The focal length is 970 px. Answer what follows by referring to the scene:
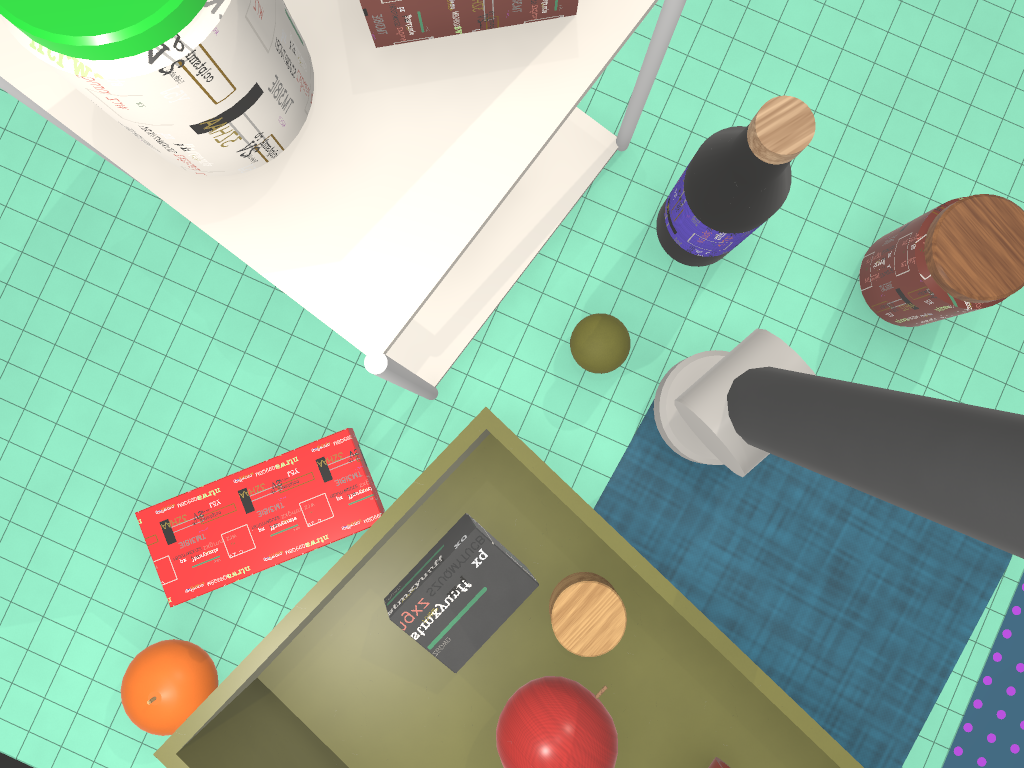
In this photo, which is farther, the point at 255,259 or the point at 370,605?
the point at 370,605

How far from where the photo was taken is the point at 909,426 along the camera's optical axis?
36.7cm

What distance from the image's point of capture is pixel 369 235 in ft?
1.383

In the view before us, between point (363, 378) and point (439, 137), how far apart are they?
0.310m

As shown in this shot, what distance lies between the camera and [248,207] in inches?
16.62

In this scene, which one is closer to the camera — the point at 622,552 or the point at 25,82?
the point at 25,82

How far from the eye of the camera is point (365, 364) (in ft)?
1.373

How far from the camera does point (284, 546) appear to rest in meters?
0.677

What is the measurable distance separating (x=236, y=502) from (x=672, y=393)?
1.030 feet

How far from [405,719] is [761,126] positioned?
1.528 feet

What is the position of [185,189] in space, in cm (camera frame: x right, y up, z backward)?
(-14.3, 8.5, -42.3)

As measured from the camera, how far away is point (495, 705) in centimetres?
68.8

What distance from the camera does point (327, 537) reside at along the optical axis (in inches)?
26.66

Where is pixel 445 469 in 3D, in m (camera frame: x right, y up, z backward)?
(-0.036, -0.047, -0.531)

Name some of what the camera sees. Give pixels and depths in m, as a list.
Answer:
- box (260, 516): 0.678 m

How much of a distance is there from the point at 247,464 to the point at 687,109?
416 millimetres

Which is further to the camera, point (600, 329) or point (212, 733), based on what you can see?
point (600, 329)

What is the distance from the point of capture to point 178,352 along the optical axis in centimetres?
70.7
